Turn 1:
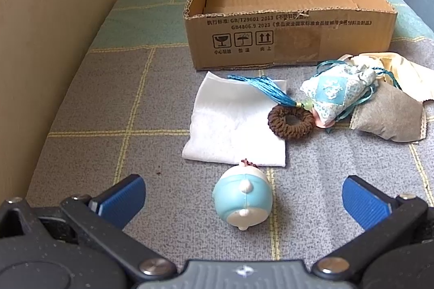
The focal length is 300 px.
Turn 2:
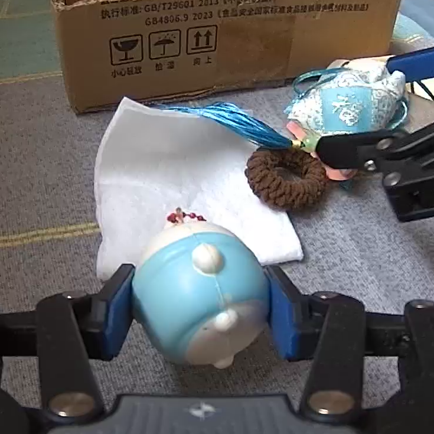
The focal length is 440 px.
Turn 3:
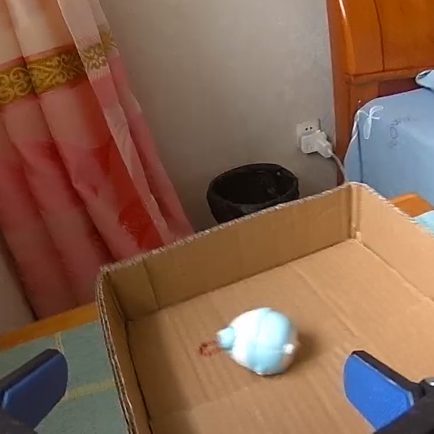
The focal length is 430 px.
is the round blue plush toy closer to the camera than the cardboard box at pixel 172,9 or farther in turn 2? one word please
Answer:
Closer
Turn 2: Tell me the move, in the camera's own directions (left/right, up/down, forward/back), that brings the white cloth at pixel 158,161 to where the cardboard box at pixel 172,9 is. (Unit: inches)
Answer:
0.2 inches to the right / 3.6 inches up / 0.4 inches forward
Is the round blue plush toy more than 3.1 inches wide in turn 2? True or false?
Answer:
False
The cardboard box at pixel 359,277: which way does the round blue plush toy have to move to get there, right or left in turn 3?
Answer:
Right
